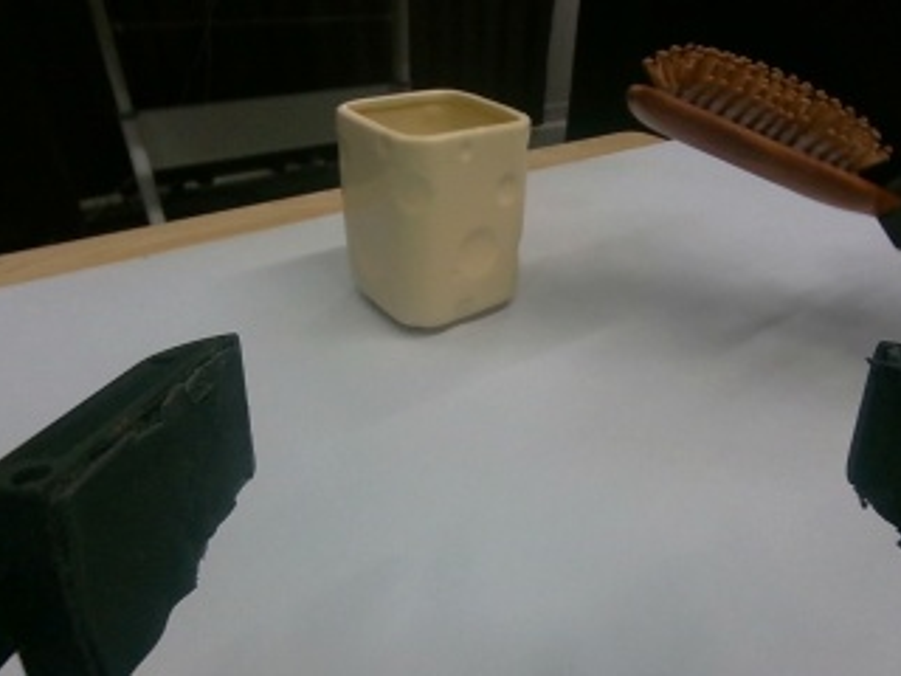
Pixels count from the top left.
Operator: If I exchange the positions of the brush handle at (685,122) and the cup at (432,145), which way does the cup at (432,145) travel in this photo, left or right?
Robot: right
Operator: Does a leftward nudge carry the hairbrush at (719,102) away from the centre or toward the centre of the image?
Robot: toward the centre
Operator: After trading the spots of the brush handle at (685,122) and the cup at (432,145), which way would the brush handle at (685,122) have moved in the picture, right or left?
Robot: left
